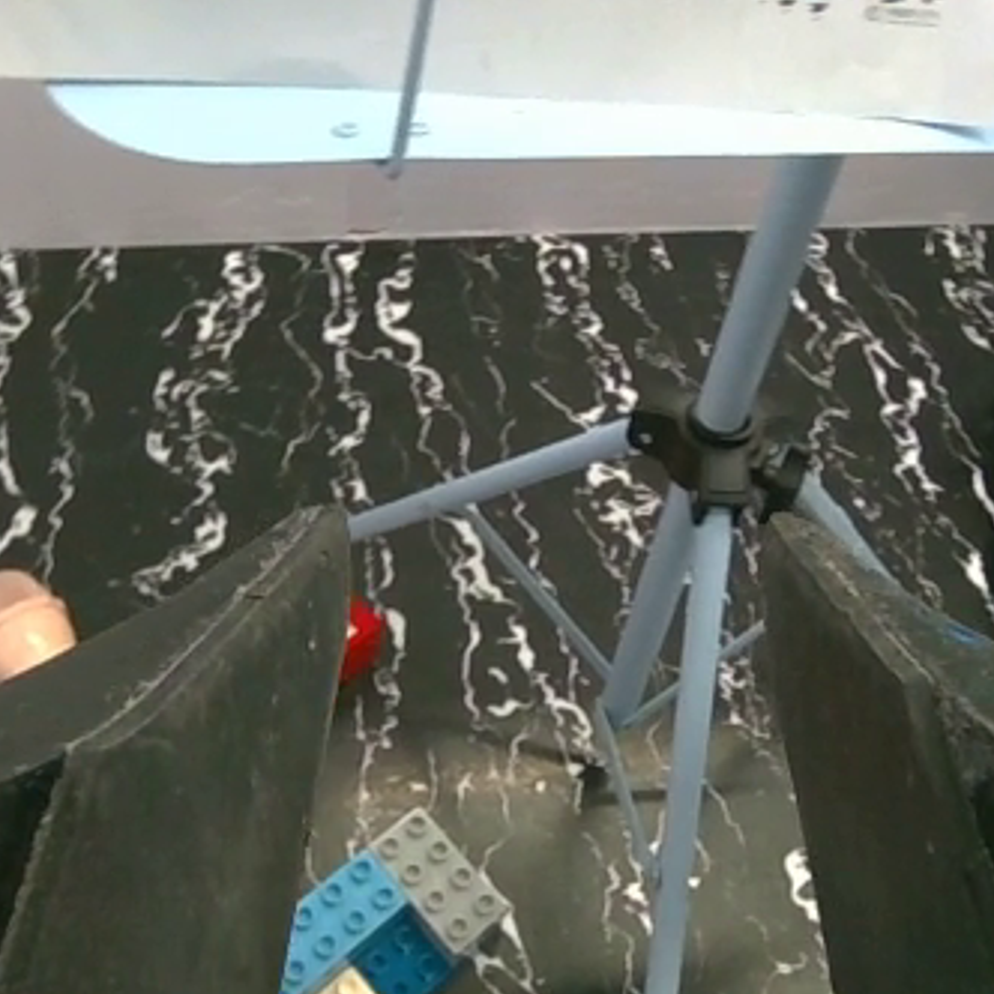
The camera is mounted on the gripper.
### How far left or right should I steer the arm to line up with the blue brick located at column 405, row 968 (cm)? Leave out the unit. Positive means right.
-7

### gripper pushed 10 centimeters where it points... still short of the blue brick located at column 405, row 968?
no

